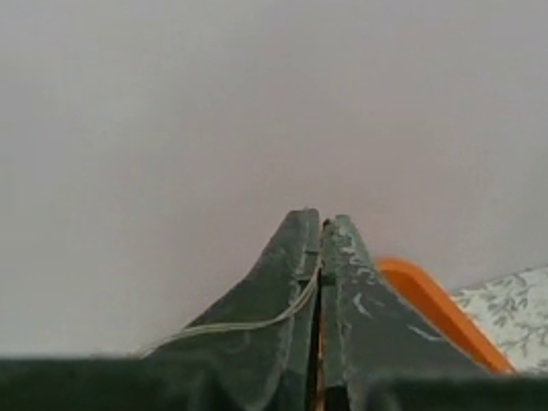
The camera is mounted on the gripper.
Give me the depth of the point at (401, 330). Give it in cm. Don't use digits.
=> Nine centimetres
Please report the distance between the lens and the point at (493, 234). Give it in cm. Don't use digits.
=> Ninety-two centimetres
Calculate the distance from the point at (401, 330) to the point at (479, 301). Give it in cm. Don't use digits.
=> Eighty-nine centimetres
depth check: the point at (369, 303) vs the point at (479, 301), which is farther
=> The point at (479, 301)
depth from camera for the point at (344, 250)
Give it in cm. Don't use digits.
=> Twelve centimetres
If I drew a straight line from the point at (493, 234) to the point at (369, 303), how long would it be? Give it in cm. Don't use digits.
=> Eighty-five centimetres
